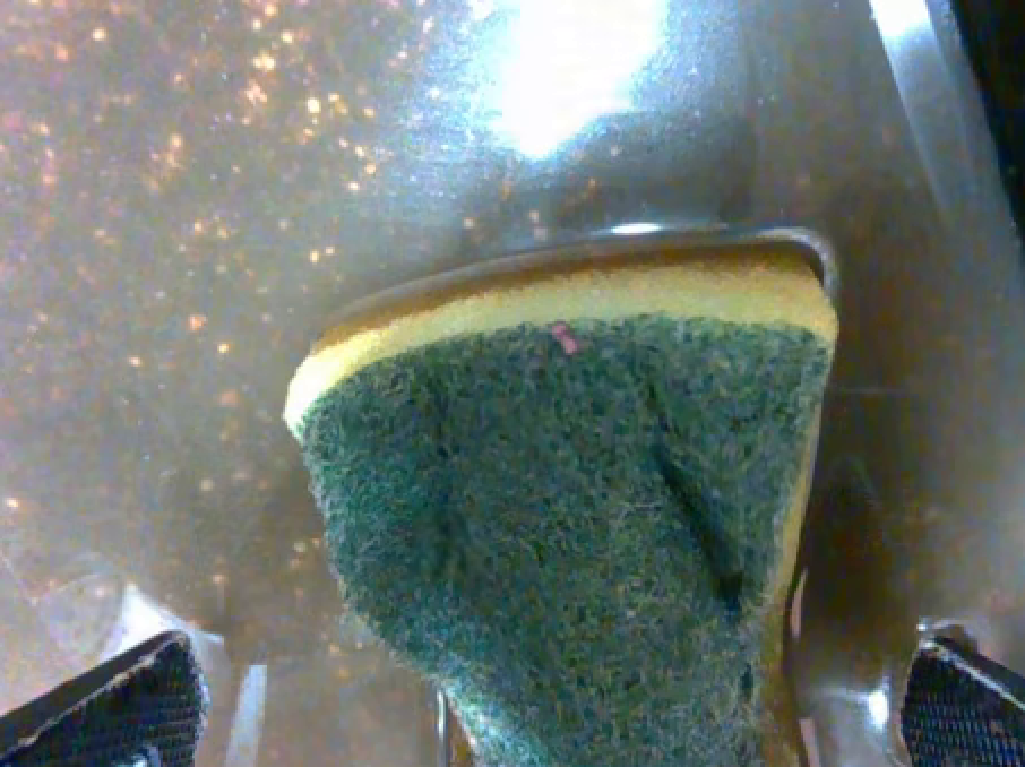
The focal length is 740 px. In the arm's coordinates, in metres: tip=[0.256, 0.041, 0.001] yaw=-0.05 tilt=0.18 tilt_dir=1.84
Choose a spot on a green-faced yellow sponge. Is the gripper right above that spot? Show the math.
Green-faced yellow sponge: pixel (557, 521)
Going straight down, the gripper lands at: (548, 673)
Error right in the image ≈ 0.002 m
Error up in the image ≈ 0.027 m
Image right, in the arm's axes = (cos(yaw), sin(yaw)) = (cos(-0.05), sin(-0.05)) = (0.999, -0.050)
Image up, in the arm's axes = (-sin(yaw), cos(yaw)) = (0.050, 0.999)
Move = error right × image right + error up × image up = 0.002 × (0.999, -0.050) + 0.027 × (0.050, 0.999) = (0.003, 0.027) m
Goal = tip + move = (0.256, 0.041) + (0.003, 0.027) = (0.259, 0.068) m
Length of the move = √(0.003² + 0.027²) = 0.027 m
Lined up (within 0.02 m)? 0.027 ≥ 0.02, so no
